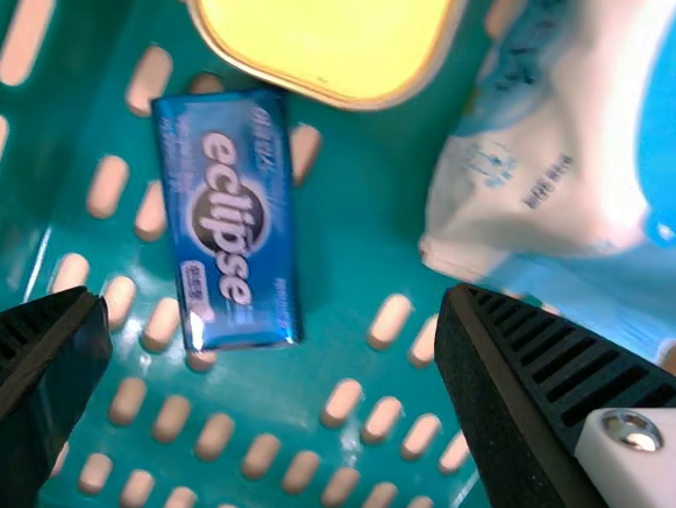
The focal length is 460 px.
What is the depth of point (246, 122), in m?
0.13
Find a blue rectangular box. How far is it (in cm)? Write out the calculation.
Location: (225, 154)
Opposite edges: (217, 93), (242, 344)
Span in pixels = sqrt((242 - 217)**2 + (344 - 93)**2) = 252 px
Actual span ~ 7.6 cm
Depth = focal length * actual span / span in pixels = 460 * 7.6 / 252 = 13.9 cm
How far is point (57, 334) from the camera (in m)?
0.10
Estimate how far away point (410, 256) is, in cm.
16.3
